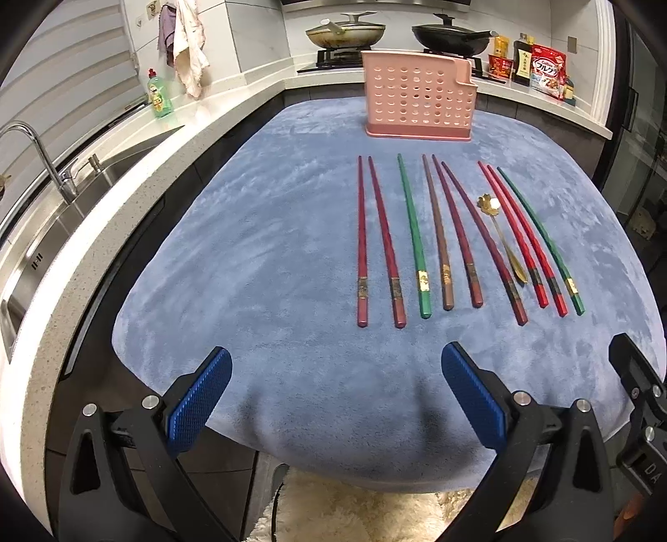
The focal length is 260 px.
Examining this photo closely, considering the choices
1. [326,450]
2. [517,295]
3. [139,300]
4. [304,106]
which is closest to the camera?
[326,450]

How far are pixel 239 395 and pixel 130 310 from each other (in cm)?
16.6

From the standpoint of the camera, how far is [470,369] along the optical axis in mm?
86

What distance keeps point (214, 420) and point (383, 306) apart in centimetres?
15.1

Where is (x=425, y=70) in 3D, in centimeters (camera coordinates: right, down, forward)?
(13.1, -29.0, 27.1)

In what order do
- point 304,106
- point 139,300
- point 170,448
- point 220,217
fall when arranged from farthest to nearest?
point 304,106
point 220,217
point 139,300
point 170,448

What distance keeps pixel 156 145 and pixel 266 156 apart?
289 millimetres

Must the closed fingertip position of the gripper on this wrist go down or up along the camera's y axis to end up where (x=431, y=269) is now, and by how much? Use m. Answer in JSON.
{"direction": "up", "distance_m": 0.036}

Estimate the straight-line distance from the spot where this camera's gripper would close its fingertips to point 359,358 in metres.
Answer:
0.04

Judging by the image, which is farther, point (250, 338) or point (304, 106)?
point (304, 106)

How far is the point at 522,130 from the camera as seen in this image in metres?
0.41

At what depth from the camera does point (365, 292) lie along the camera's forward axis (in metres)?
0.19

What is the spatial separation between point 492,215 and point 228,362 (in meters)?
0.28

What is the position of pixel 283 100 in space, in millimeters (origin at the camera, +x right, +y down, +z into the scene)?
(-168, -561, 701)

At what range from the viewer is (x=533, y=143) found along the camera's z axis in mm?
369

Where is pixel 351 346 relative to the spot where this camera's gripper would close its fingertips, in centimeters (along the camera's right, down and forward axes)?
(1.2, 1.7, 3.9)

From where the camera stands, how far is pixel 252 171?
334mm

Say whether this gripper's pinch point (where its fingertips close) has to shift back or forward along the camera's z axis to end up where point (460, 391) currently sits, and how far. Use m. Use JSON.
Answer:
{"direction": "back", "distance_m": 0.040}

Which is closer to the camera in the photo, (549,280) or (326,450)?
(326,450)

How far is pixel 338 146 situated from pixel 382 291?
0.26 m

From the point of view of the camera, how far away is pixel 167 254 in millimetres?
249

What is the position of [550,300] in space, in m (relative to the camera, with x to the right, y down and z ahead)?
(0.193, 0.027, 0.168)

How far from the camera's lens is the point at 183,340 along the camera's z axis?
0.18m

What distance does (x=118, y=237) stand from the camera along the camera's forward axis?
0.769 ft

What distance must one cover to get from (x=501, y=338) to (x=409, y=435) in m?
0.10

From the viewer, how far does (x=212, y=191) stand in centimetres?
31.9

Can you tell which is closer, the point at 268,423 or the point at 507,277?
the point at 268,423
